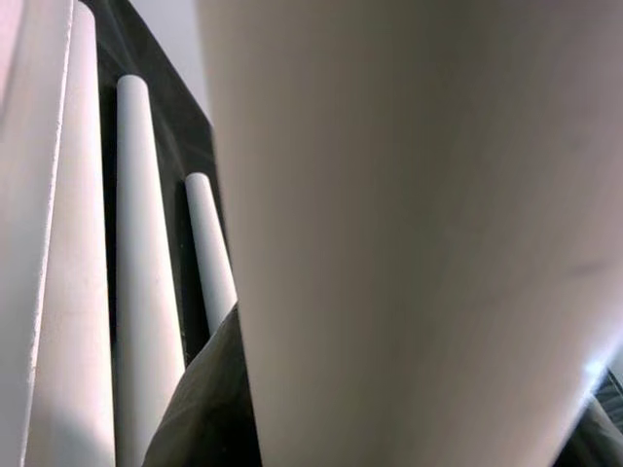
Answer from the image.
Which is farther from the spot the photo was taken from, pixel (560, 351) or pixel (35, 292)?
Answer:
pixel (35, 292)
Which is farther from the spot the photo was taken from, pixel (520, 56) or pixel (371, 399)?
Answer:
pixel (371, 399)
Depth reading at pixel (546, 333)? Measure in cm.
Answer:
5.8 cm
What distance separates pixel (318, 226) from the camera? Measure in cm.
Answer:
5.7 cm
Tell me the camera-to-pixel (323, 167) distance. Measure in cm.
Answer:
5.3 cm
